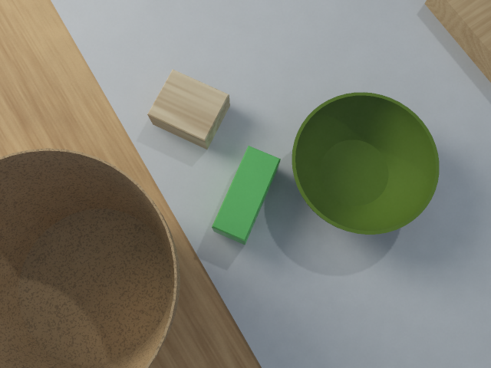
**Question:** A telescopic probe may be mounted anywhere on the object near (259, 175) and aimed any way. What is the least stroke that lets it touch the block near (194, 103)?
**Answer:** 0.025m

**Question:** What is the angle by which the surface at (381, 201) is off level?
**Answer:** 40°

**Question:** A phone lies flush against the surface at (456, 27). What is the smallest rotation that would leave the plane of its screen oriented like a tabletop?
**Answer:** 90°

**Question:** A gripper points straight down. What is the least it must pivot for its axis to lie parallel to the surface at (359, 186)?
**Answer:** 90°

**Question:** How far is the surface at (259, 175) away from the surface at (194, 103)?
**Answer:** 0.061m

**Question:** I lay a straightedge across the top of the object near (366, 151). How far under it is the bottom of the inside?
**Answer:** 0.027m

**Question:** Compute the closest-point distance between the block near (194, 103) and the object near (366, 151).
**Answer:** 0.050m

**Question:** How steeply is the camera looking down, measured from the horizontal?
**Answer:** 77°

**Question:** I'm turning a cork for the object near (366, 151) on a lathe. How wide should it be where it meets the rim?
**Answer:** 0.080m

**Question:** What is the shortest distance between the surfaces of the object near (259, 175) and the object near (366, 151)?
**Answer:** 0.008m

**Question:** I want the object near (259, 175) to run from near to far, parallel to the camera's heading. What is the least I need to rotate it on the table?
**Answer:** 22°

